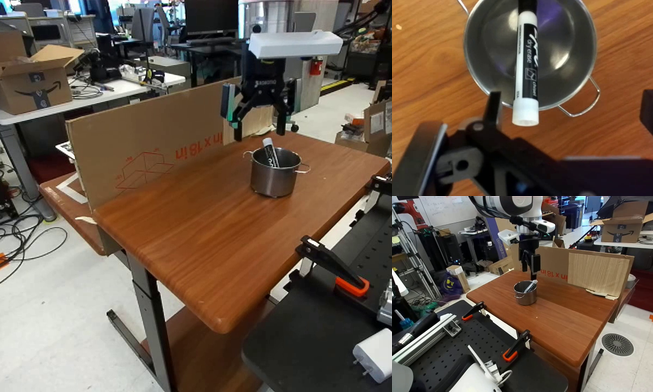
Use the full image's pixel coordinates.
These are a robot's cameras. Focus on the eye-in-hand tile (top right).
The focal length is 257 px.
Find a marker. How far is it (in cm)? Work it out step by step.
Pixel: (526, 59)
Endpoints: (516, 56), (537, 56)
Apparent size = 537 - 516 = 21 px
Actual size ≈ 1.7 cm
Depth = focal length × actual size / apparent size = 257 × 1.7 / 21 = 20.8 cm
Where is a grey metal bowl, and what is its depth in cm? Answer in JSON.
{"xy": [582, 45], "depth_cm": 21.6}
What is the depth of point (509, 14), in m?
0.24
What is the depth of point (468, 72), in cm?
25.9
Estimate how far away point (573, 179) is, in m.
0.07
